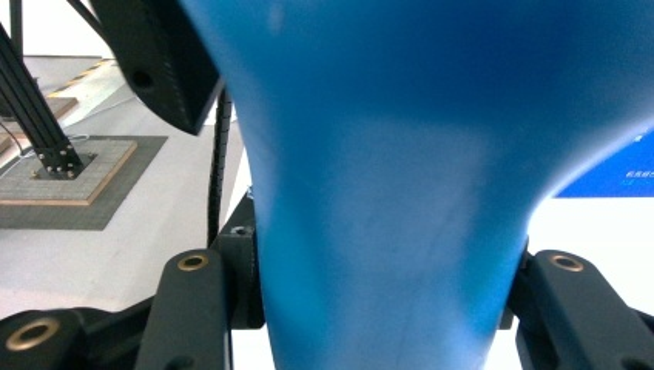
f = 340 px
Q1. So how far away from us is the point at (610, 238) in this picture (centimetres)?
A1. That's 25.4 centimetres.

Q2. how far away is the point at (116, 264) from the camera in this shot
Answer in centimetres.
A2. The point at (116, 264) sits about 101.3 centimetres away.

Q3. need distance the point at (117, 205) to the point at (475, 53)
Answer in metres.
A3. Roughly 1.411 metres in a straight line.

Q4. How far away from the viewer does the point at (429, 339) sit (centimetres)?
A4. The camera is 7.2 centimetres from the point at (429, 339).

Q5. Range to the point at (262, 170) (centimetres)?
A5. 5.9 centimetres from the camera.

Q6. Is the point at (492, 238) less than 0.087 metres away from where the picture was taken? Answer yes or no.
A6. Yes

